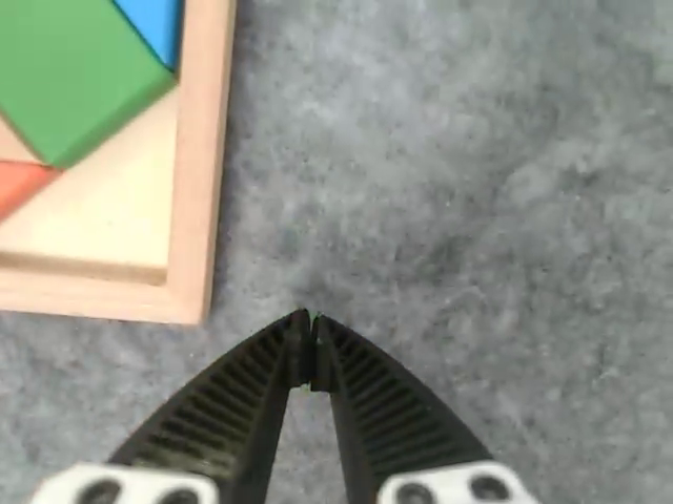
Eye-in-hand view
Question: Camera distance of the surface at <528, 231>?
Answer: 13.3 cm

Question: Camera distance of the surface at <87, 65>?
Answer: 10.9 cm

Question: Camera distance of the surface at <468, 447>?
Answer: 8.5 cm

Question: Camera distance of the surface at <243, 404>?
Answer: 9.3 cm

Question: Camera distance of the surface at <624, 300>?
Answer: 13.7 cm

Question: Camera distance of the surface at <210, 129>?
Answer: 11.5 cm

Question: Checking: how far is the surface at <189, 67> from my camera right now?
Answer: 11.3 cm

Question: The surface at <468, 447> is how far from the surface at <243, 404>?
Answer: 4.3 cm

